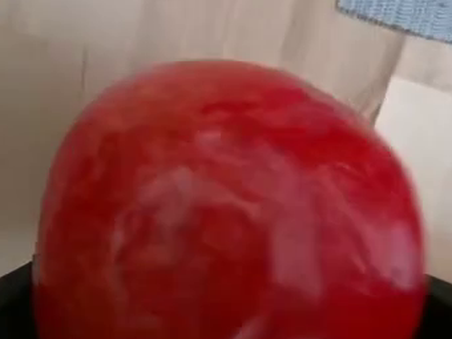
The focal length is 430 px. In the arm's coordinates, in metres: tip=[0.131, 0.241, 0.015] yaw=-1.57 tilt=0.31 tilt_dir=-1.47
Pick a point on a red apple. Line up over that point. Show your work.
Red apple: pixel (229, 279)
Spot straight below the gripper: (218, 270)
Offset right in the image ~ -0.016 m (measured parallel to the ground, though from here the point appears right of the landing spot)
Offset up in the image ~ 0.022 m (measured parallel to the ground, though from here the point appears below the landing spot)
Image right, in the arm's axes = (cos(yaw), sin(yaw)) = (cos(-1.57), sin(-1.57)) = (0.001, -1.000)
Image up, in the arm's axes = (-sin(yaw), cos(yaw)) = (1.000, 0.001)
Move = offset right * image right + offset up * image up = -0.016 * (0.001, -1.000) + 0.022 * (1.000, 0.001) = (0.022, 0.016) m
Goal = tip + move = (0.131, 0.241) + (0.022, 0.016) = (0.153, 0.257) m
Length of the move = sqrt(0.022**2 + 0.016**2) = 0.027 m
Lined up to begin with (within 0.02 m)? 0.027 >= 0.02, so no
